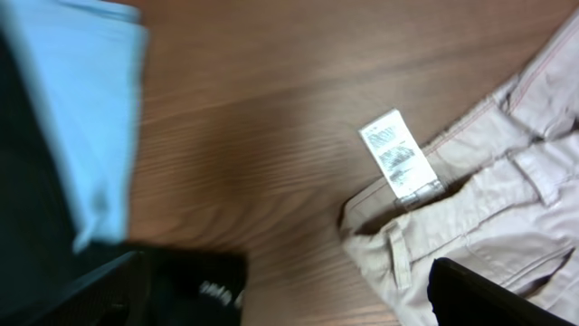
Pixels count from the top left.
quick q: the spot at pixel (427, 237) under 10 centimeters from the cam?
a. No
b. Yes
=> a
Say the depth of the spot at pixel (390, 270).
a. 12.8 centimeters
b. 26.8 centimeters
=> b
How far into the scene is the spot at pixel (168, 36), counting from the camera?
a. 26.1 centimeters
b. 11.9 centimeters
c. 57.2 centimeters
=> a
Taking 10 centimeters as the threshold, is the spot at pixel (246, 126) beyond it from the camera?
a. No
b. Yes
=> b
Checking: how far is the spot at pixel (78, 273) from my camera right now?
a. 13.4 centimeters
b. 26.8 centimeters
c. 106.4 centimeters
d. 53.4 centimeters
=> b
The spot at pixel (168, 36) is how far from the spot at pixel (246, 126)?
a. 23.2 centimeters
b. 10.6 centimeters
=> b
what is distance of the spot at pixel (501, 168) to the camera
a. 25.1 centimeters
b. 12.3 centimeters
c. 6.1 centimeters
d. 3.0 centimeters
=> a
